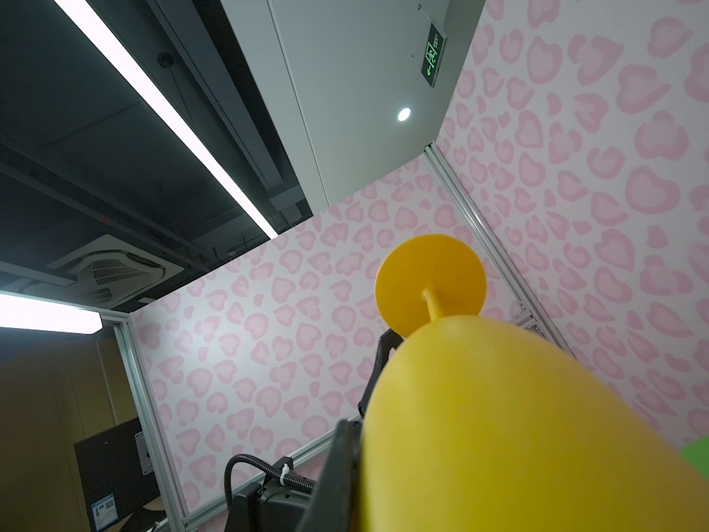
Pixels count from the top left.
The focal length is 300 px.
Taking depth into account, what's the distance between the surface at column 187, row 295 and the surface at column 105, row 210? 199.1 centimetres.
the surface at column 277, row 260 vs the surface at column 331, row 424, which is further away The surface at column 277, row 260.
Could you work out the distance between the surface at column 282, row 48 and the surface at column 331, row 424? 174.2 centimetres.
